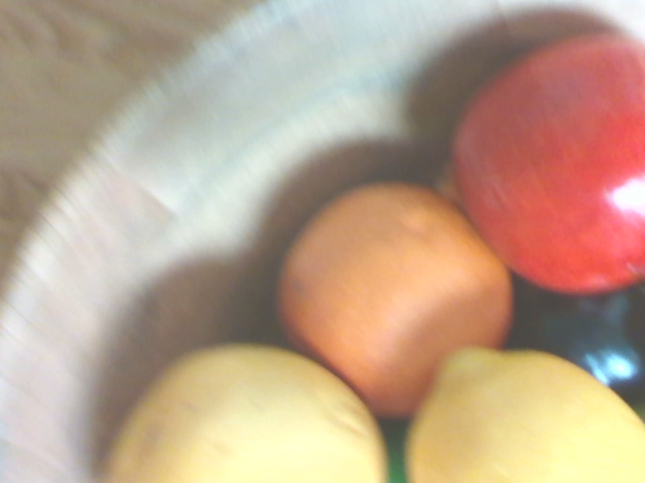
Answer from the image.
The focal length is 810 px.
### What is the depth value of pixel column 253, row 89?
Its depth is about 9 in.

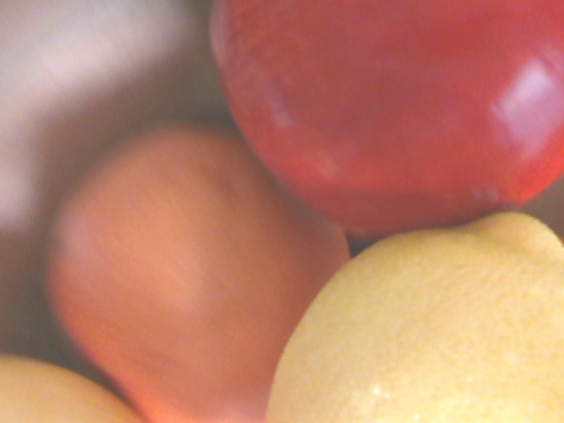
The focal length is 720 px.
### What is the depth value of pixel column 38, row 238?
Its depth is about 7 in.

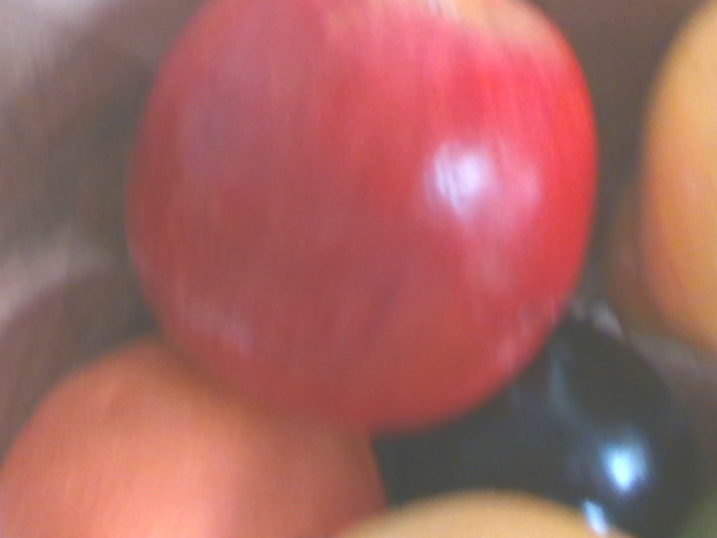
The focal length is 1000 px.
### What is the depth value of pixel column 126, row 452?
Its depth is about 6 in.

